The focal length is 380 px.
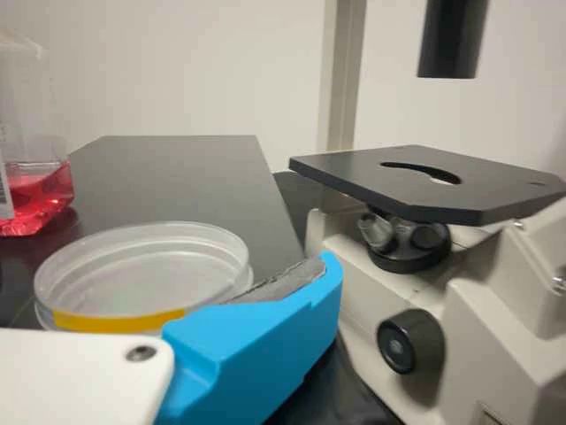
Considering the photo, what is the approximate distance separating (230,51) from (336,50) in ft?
2.004

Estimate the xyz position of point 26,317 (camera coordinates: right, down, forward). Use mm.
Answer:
(-114, 47, 173)

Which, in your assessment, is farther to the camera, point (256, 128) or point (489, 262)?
point (256, 128)

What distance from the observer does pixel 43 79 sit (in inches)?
10.56

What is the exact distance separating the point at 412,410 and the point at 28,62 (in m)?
0.366

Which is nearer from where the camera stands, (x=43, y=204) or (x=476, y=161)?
(x=43, y=204)

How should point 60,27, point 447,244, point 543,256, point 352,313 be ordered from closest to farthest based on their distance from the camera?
1. point 543,256
2. point 447,244
3. point 352,313
4. point 60,27

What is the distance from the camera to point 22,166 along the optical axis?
0.801 ft

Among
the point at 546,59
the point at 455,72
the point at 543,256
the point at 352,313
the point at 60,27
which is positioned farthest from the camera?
the point at 60,27

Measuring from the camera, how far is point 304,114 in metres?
1.018

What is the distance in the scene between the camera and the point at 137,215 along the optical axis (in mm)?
293

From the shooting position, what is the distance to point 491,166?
1.173 feet

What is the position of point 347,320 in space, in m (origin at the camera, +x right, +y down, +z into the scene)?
(0.063, 0.108, 0.384)

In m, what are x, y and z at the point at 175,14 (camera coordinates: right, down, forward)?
(-0.251, -0.458, 0.904)

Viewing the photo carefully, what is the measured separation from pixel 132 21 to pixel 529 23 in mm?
806

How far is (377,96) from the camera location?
3.299ft

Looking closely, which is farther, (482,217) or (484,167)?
(484,167)

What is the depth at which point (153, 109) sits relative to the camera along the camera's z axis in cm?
97.6

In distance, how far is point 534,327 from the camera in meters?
0.247

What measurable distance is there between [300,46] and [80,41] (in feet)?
1.692

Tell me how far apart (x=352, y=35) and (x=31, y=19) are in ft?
2.760

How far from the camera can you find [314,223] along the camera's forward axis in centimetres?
42.0

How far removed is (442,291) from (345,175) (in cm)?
11.9
